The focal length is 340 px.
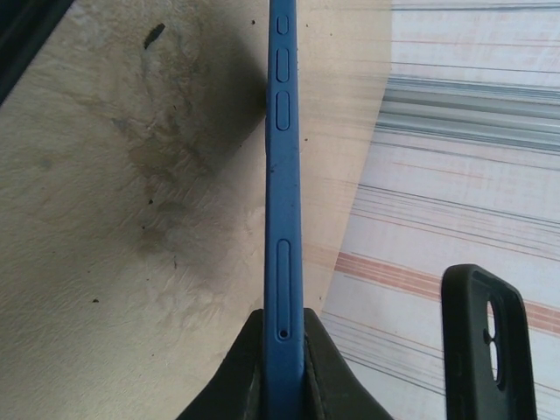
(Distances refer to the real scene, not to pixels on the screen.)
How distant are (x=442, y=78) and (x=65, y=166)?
506 millimetres

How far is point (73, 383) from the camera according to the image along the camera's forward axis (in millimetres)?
92

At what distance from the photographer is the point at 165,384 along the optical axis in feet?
0.438

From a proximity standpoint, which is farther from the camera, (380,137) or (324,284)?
(380,137)

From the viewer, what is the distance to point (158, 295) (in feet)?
0.386

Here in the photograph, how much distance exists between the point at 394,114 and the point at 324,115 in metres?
0.319

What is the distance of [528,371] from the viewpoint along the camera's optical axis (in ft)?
0.486

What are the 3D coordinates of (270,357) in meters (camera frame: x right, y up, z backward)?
(-0.001, -0.030, -0.067)

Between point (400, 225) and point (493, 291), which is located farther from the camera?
point (400, 225)

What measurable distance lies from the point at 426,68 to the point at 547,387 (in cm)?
40.8

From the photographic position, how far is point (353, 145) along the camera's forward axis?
35.4 cm

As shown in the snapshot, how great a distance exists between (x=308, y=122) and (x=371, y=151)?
1.078 feet

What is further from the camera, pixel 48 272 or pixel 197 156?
pixel 197 156

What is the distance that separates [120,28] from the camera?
0.267ft

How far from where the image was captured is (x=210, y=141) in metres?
0.125

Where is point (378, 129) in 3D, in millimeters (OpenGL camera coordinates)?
(158, 122, -526)

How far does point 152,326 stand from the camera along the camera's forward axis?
11.8 centimetres

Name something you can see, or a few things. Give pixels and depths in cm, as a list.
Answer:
- blue phone (284, 175): 8.1 cm
- desk (132, 220): 9.9 cm
